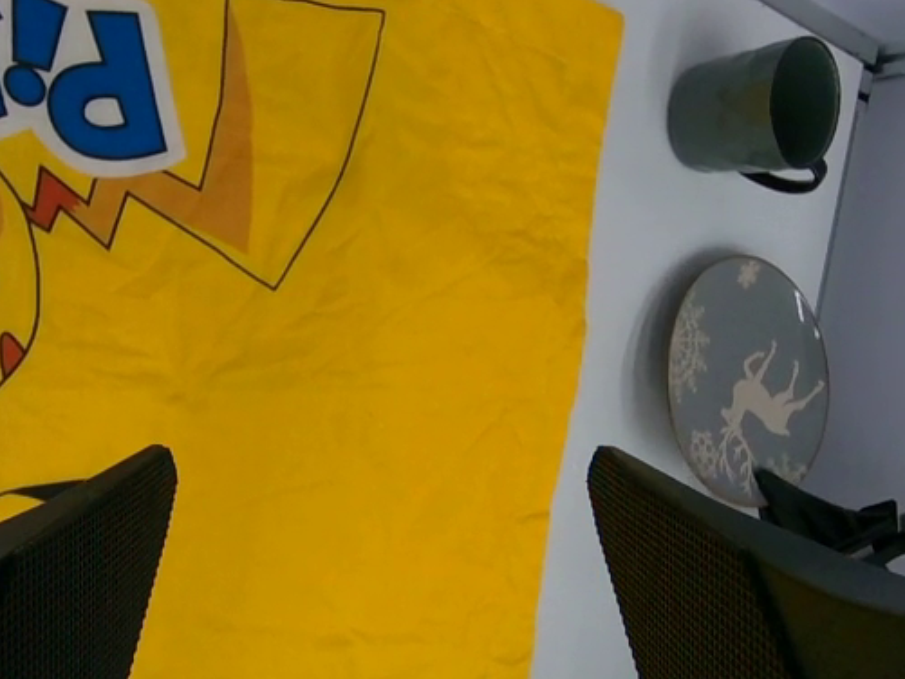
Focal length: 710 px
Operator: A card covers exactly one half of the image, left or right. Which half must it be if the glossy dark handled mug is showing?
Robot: Left.
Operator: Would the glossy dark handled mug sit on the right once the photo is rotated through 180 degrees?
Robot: No.
